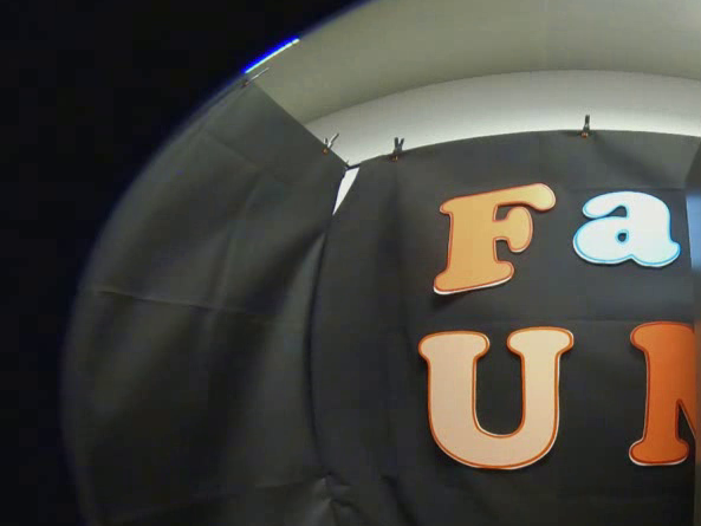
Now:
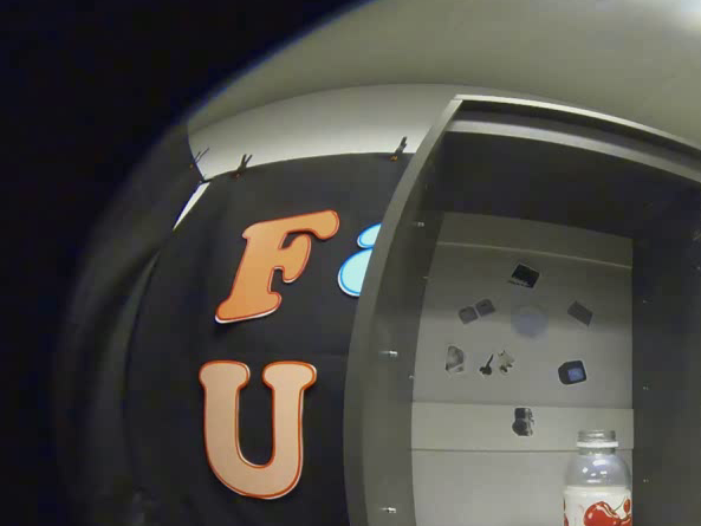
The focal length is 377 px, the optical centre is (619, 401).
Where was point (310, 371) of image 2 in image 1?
[566, 336]
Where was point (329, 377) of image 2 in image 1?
[586, 342]
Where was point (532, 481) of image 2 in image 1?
out of view
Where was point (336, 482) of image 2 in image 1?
[604, 447]
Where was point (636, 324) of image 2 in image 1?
out of view
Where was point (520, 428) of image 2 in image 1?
out of view
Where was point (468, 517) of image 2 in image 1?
out of view
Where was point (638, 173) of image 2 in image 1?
out of view
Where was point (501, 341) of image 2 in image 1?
out of view
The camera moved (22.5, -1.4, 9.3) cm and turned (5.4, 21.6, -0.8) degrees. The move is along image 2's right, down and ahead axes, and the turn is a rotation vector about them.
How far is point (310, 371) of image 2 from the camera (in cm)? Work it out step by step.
Same point in image 1: (566, 336)
Lens distortion: too large to triangulate
Depth ≈ 52.6 cm
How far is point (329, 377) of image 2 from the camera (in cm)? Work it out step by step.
Same point in image 1: (586, 342)
Lens distortion: too large to triangulate
Depth ≈ 54.3 cm
